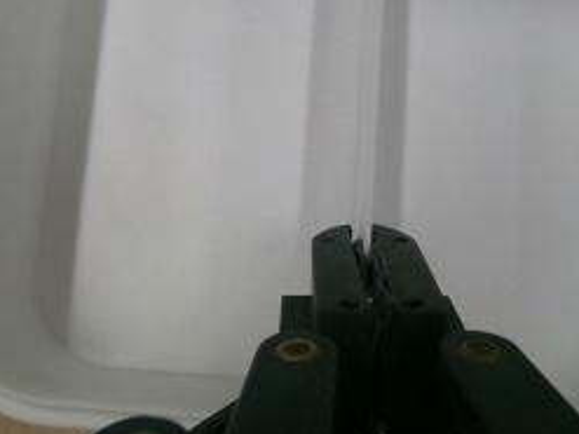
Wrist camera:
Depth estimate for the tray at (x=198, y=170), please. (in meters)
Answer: approx. 0.193 m
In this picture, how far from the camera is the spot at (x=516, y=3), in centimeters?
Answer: approx. 19.8 cm
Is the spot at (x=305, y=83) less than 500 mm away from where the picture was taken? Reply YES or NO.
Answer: YES
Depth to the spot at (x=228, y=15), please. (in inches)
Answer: approx. 7.9 in
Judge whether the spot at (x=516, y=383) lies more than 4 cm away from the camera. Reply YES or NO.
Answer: YES
